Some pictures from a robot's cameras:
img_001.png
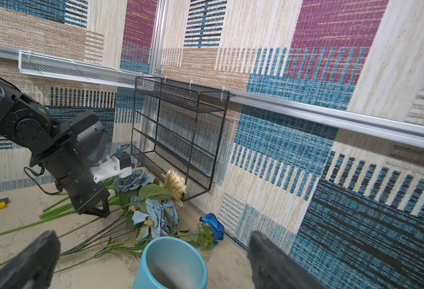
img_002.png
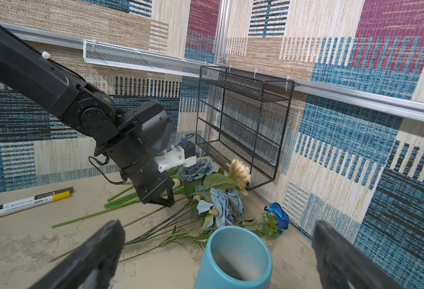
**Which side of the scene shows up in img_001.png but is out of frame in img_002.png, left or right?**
right

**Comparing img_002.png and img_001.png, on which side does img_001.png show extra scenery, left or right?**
right

